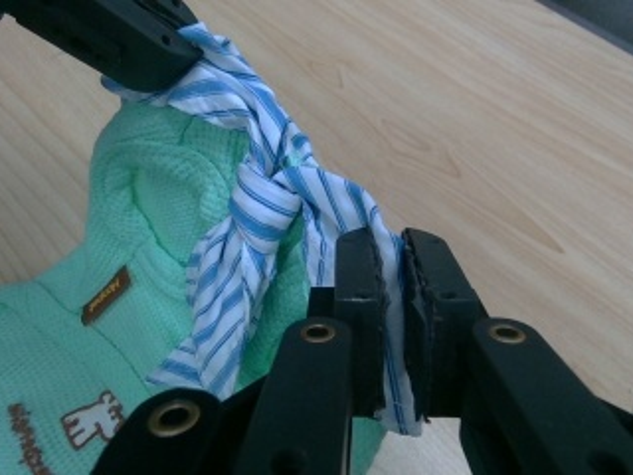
The depth of the small brown label seen at 105,293 is 204 mm.
Along the optical axis, the point at 485,218 is offset behind the point at 103,307 by 31 mm.
The picture puts the garment seen at 42,337 at a depth of 201 mm.
The point at 117,375 sits 194 mm from the camera.
The z-distance from the camera to the point at 564,173 is 249 mm.
The depth of the point at 523,194 is 242 mm.
